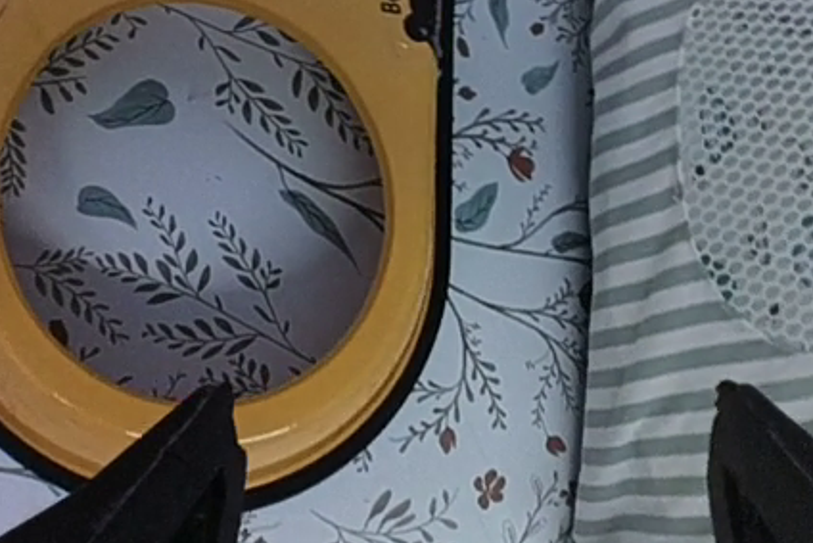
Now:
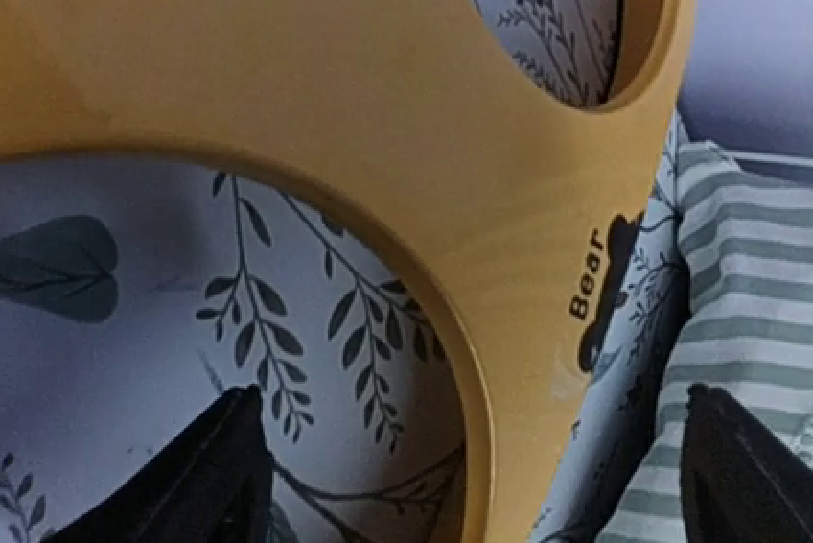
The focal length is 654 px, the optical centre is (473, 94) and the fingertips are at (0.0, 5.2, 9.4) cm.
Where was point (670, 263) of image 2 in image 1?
out of view
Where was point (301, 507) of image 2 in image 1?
[323, 196]
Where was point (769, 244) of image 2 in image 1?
out of view
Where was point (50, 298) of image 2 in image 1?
[144, 119]
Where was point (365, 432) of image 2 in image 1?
[345, 145]
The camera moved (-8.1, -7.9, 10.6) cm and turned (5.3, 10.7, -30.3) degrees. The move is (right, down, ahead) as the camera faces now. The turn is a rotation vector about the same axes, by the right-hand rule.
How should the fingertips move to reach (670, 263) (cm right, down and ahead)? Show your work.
In image 1: out of view, so can't triangulate
Depth by eye ≈ 28.1 cm
Right of the camera ≈ 8.9 cm
Down from the camera ≈ 7.6 cm
Offset = (right, down, depth) - fingertips = (8.9, 7.6, 28.1) - (0.0, 5.2, 9.4) = (8.9, 2.4, 18.7) cm
Would closing now pinch that exact spot? no
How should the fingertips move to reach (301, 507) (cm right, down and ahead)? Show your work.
In image 1: (323, 196)
Lens distortion: too large to triangulate
Depth by eye ≈ 12.3 cm
Right of the camera ≈ -3.8 cm
Down from the camera ≈ 9.2 cm
Offset = (right, down, depth) - fingertips = (-3.8, 9.2, 12.3) - (0.0, 5.2, 9.4) = (-3.8, 4.0, 2.9) cm
Would closing now pinch that exact spot? no
